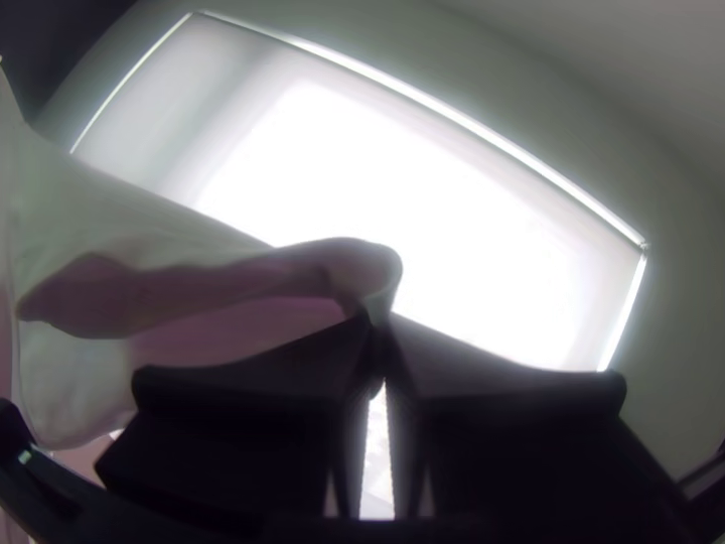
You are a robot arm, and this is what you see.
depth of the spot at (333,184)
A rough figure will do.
83 centimeters
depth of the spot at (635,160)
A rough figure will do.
78 centimeters
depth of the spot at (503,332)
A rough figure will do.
78 centimeters
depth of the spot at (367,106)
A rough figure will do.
85 centimeters
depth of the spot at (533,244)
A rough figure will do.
79 centimeters
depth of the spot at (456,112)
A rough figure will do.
83 centimeters
